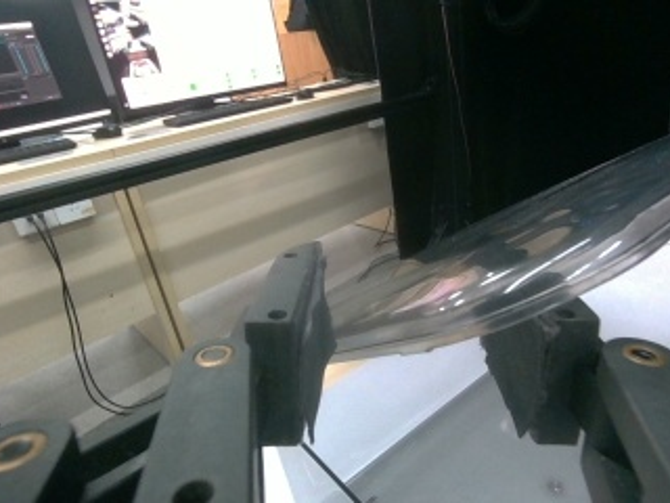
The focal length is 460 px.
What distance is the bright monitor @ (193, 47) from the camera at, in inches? That's 60.9 in.
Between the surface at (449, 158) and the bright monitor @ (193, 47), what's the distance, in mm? Looks like 930 mm.
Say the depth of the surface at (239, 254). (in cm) 154.2 cm, roughly.
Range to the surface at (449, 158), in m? Roughly 1.442 m.
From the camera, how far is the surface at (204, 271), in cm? The depth is 147.7 cm.
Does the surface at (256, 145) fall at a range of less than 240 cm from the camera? yes
